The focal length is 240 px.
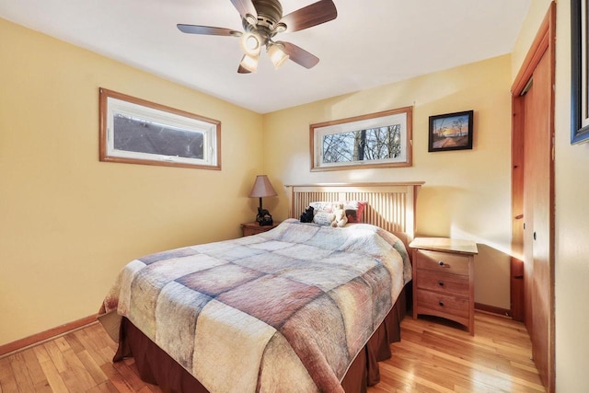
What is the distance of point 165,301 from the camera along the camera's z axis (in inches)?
49.7

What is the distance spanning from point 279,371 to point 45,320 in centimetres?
230

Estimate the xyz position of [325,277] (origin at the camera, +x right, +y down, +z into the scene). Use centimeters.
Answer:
(18, 48, 140)

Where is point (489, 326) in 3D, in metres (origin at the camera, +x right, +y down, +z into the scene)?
(1.68, 1.12, 2.05)

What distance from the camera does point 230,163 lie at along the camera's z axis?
339cm

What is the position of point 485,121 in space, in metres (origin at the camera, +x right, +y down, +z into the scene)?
(1.80, -0.70, 2.24)

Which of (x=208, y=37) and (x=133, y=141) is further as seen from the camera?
(x=133, y=141)

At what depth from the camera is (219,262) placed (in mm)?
1692

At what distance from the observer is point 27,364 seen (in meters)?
1.67

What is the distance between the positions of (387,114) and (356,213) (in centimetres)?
119

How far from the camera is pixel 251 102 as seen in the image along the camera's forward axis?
11.0 ft

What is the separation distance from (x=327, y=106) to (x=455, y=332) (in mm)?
2794

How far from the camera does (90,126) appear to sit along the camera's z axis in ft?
7.11

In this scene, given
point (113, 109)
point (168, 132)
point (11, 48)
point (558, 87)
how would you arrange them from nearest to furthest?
point (558, 87) → point (11, 48) → point (113, 109) → point (168, 132)

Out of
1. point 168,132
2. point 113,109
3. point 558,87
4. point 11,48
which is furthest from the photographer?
point 168,132

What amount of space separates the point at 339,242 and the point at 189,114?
2.31 meters

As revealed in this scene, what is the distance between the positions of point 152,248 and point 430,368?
2701 mm

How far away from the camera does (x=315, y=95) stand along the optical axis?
3109 mm

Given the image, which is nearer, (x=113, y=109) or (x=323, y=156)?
(x=113, y=109)

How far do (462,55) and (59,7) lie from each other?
3.21 m

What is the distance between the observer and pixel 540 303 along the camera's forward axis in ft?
4.80

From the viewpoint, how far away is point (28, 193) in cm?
186

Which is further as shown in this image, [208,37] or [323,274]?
[208,37]
